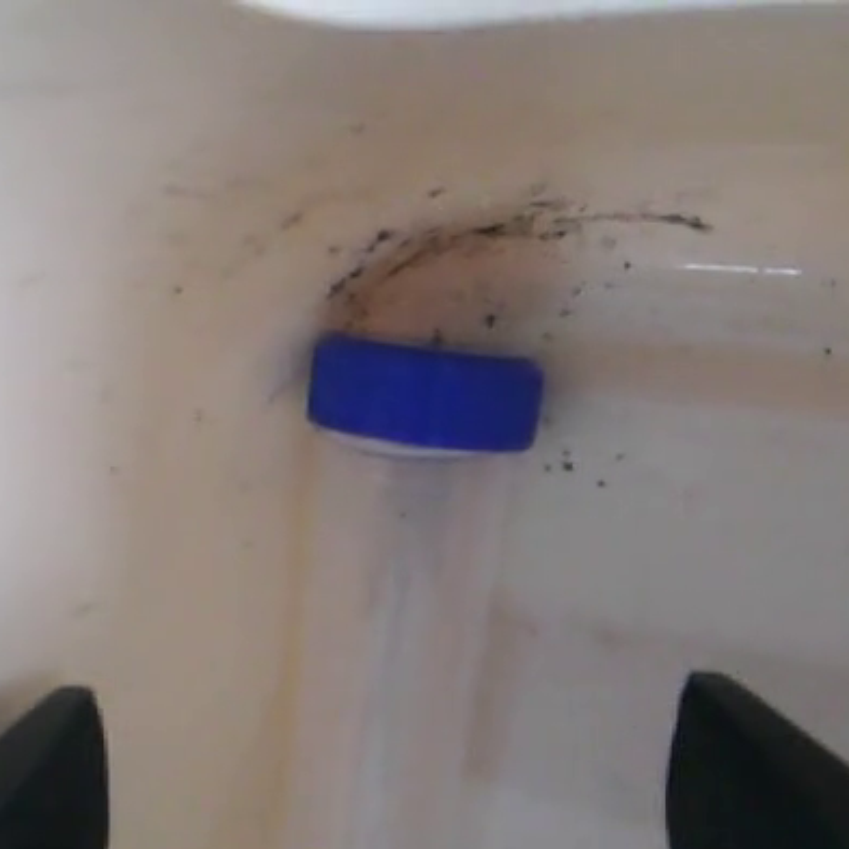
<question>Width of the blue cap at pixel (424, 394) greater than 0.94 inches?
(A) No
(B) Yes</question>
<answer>A</answer>
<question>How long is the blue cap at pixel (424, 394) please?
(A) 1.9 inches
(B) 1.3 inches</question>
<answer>B</answer>
